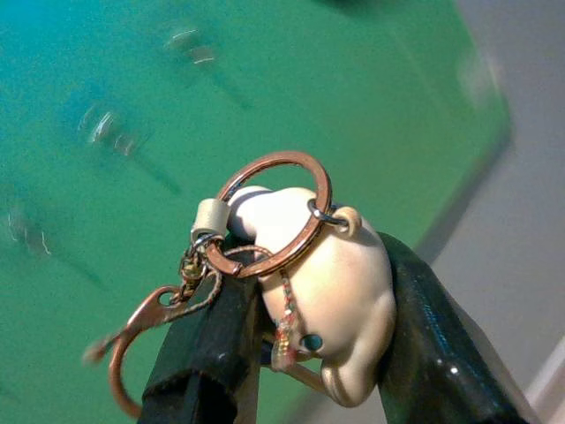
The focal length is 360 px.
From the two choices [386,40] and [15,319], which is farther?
[386,40]

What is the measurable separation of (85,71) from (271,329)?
0.874 ft

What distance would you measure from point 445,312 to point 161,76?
0.909 feet

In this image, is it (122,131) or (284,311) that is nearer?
(284,311)

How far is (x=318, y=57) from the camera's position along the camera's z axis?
1.055ft

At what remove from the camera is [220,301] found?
0.069 metres

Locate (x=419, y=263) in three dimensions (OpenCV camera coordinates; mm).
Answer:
(29, 11, 78)

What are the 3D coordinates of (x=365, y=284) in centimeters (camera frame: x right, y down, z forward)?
(1.5, 1.4, 6.7)

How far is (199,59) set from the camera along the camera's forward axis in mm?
286

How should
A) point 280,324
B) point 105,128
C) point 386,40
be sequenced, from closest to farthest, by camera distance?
point 280,324 < point 105,128 < point 386,40

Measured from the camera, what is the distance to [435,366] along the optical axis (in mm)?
58

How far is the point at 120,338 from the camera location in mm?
88

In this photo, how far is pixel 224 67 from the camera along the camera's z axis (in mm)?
294

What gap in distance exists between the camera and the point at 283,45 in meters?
0.308

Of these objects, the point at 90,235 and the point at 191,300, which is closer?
the point at 191,300

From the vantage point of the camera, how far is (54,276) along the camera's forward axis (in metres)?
0.281

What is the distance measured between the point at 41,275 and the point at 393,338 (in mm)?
297

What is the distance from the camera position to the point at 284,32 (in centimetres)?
30.6

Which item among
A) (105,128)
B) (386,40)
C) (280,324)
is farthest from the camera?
(386,40)

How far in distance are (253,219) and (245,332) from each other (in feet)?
0.082

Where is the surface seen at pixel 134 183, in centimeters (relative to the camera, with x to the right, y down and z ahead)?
(-12.1, -2.3, 28.8)

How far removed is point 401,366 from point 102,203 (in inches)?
10.82

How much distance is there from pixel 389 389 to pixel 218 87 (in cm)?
27.4
